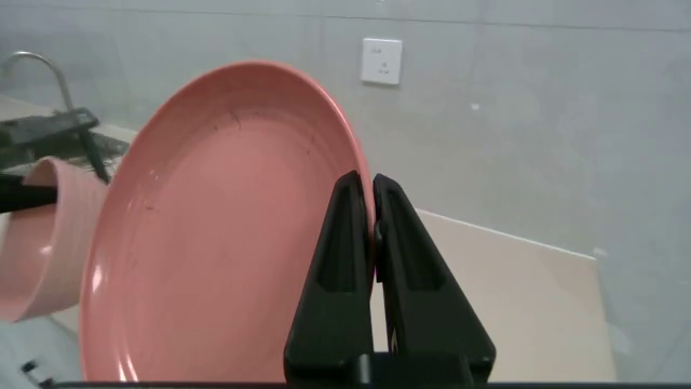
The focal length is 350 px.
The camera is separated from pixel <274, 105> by 15.5 cm.
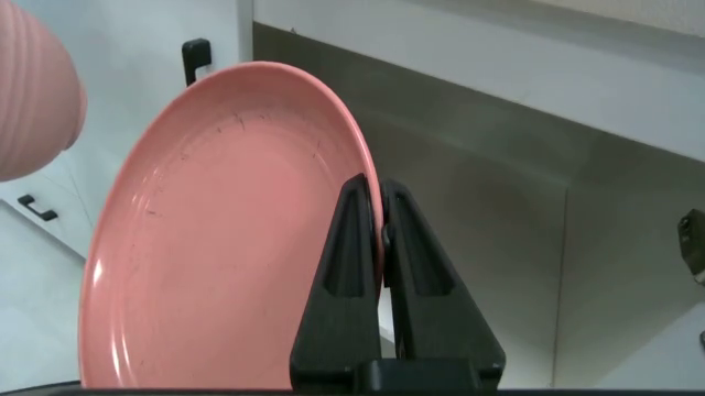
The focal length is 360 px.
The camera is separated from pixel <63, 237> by 85.4 cm.
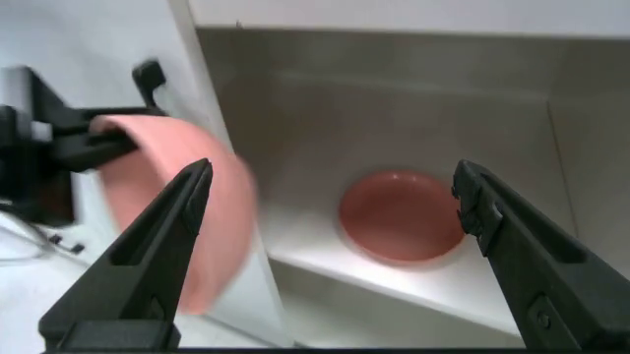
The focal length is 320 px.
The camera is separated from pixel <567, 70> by 53.5 cm.
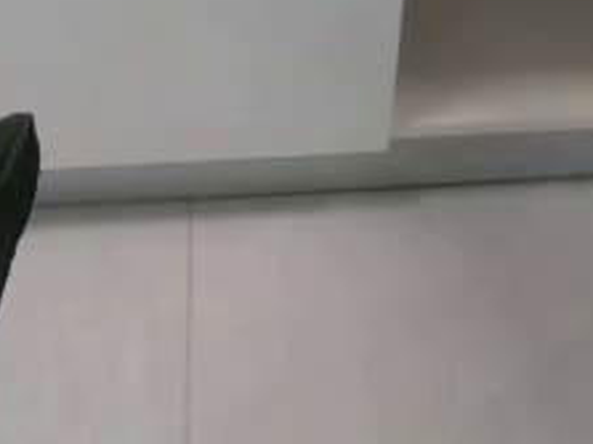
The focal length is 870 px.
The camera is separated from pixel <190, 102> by 82.8 cm.
